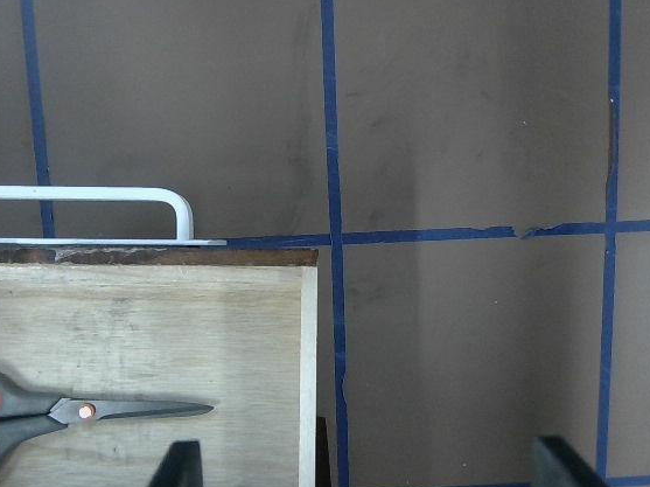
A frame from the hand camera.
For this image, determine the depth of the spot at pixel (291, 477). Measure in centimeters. 36.3 centimetres
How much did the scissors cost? Can't tell from the photo.
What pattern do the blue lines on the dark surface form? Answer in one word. Grid
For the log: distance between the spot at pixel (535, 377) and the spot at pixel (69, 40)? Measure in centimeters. 49.5 centimetres
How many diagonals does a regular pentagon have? Five diagonals.
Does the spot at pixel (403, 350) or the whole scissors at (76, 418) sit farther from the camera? the spot at pixel (403, 350)
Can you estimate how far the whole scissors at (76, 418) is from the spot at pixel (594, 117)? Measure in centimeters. 46.3 centimetres
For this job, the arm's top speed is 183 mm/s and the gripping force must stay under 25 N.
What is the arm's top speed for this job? The arm's top speed is 183 mm/s.
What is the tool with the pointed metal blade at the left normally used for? Cutting paper or similar materials.
